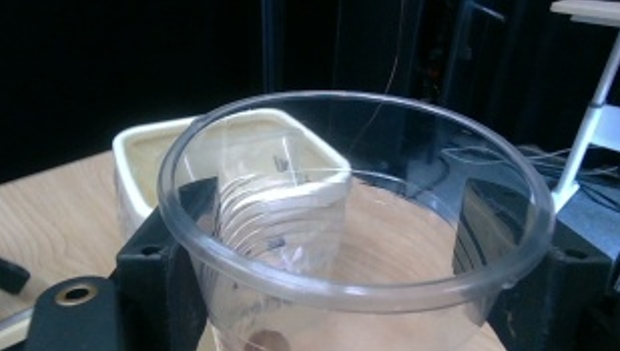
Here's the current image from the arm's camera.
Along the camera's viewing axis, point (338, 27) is 1.47 m out.
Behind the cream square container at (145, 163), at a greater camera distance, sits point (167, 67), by 1.05 m.
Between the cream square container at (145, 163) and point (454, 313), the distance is 0.35 m.
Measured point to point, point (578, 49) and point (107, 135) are 1.82 m apart.
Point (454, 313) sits 0.06 m from the camera.
